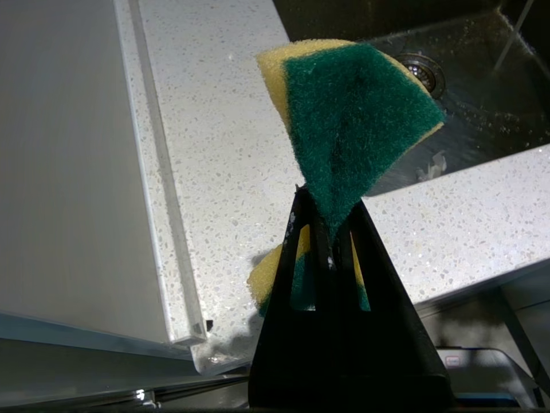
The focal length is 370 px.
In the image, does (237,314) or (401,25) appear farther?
(401,25)

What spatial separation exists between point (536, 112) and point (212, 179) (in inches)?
21.80

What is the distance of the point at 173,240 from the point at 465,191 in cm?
24.3

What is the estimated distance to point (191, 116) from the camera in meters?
0.338

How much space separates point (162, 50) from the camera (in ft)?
1.210

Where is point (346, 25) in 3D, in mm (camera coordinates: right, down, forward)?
(118, -299, 621)

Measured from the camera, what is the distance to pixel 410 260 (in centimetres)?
28.5

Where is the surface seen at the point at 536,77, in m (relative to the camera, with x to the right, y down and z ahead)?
(0.433, -0.214, 0.603)

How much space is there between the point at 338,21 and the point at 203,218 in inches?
18.37

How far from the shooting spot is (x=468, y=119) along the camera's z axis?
58.7 centimetres

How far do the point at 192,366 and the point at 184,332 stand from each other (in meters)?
0.049

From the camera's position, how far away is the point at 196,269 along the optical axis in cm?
28.6

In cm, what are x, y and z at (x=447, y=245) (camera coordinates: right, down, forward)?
(13.6, 3.1, 28.9)

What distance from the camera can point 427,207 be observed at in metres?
0.309

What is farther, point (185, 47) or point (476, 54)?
point (476, 54)

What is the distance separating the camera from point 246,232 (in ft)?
0.975

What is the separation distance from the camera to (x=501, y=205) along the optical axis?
11.87 inches

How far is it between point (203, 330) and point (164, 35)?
0.928 feet

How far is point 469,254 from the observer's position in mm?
285

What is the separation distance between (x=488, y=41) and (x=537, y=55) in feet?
0.269

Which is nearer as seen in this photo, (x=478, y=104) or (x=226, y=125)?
(x=226, y=125)
